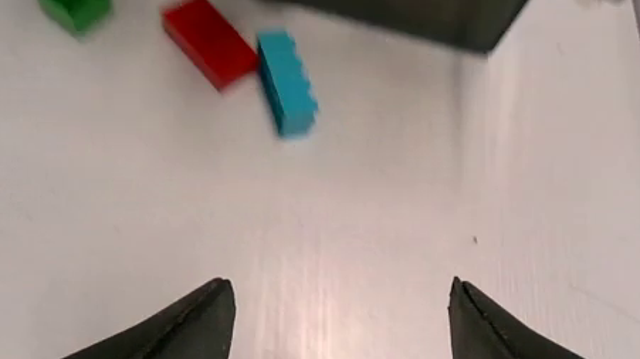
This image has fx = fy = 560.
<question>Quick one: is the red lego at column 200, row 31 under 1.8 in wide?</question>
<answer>Yes.</answer>
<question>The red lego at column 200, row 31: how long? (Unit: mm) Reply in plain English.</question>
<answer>The longest side of the red lego at column 200, row 31 is approximately 62 mm.</answer>
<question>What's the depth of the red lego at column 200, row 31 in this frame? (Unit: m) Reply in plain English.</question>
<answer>Along the camera's viewing axis, the red lego at column 200, row 31 is 0.350 m out.</answer>
